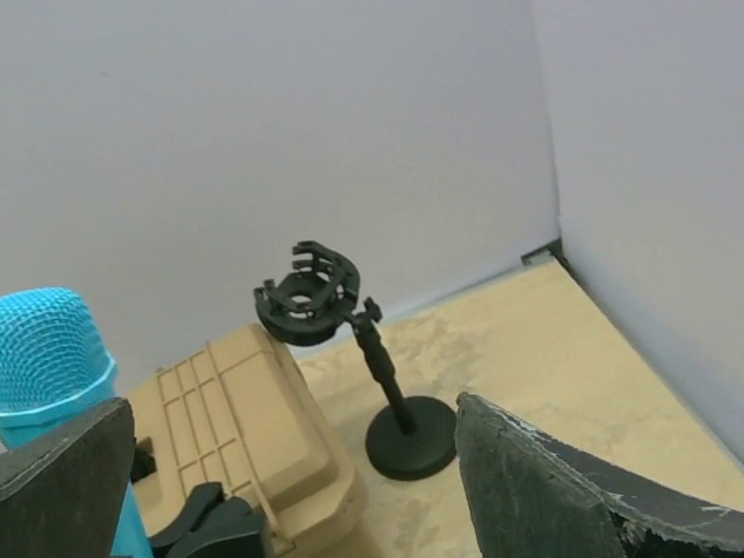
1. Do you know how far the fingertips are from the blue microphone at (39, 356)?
3.6 inches
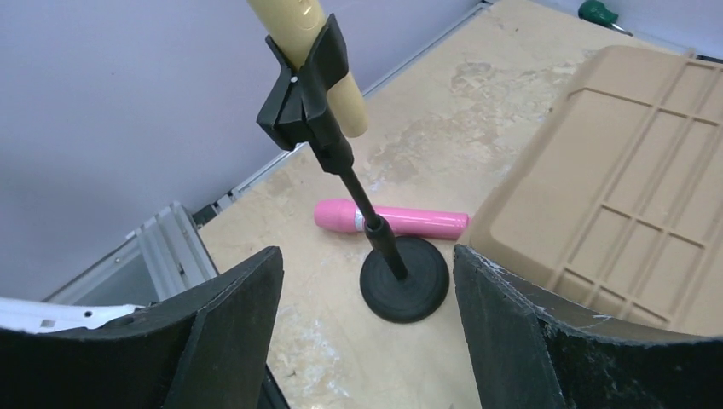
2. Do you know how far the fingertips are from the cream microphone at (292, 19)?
5.4 inches
